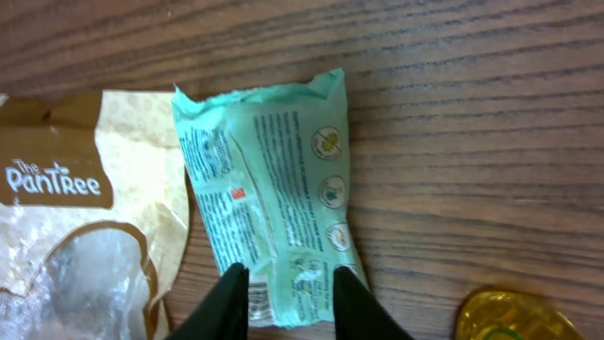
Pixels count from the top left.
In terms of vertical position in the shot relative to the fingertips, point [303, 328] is further down.
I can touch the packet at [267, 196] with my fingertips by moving 0.5 inches left, 0.2 inches up and 1.7 inches forward.
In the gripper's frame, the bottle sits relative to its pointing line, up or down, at 2.0 inches down.
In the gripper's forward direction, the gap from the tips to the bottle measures 1.2 inches.
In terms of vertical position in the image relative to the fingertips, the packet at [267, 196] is further up.
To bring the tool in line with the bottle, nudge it right.
